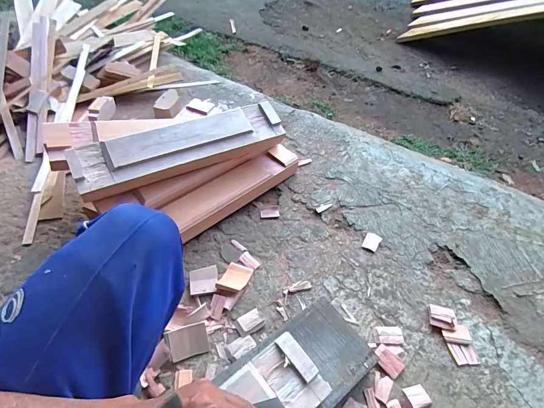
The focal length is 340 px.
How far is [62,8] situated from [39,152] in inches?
27.85

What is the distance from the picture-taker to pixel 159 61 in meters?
1.446

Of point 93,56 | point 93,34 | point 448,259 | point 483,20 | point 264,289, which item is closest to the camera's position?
point 264,289

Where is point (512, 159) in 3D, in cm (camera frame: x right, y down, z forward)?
(86.0, -15.7, 122.7)

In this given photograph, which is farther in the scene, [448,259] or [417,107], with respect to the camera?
[417,107]

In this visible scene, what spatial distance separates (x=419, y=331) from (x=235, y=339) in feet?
1.215

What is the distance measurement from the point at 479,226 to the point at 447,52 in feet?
4.680

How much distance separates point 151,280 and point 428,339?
1.845 ft

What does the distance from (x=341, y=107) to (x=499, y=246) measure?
0.801 meters

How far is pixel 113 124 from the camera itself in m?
0.864

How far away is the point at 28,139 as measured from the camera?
3.175 feet

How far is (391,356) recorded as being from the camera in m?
0.651

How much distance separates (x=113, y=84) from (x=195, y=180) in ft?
1.874

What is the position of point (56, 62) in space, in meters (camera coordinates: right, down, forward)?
(-0.709, -0.465, 1.132)

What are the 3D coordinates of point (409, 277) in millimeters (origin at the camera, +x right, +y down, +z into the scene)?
(310, 165, 775)

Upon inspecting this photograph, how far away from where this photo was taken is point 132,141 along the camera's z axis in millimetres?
742

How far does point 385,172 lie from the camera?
3.280 feet

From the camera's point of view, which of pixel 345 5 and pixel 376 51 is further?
pixel 345 5

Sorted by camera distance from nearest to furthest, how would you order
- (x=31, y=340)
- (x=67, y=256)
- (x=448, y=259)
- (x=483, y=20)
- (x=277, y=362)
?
1. (x=31, y=340)
2. (x=67, y=256)
3. (x=277, y=362)
4. (x=448, y=259)
5. (x=483, y=20)

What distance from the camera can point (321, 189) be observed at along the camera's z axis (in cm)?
94.8

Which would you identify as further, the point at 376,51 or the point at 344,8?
the point at 344,8

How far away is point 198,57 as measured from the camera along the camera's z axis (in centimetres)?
163.6

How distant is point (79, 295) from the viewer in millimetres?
373
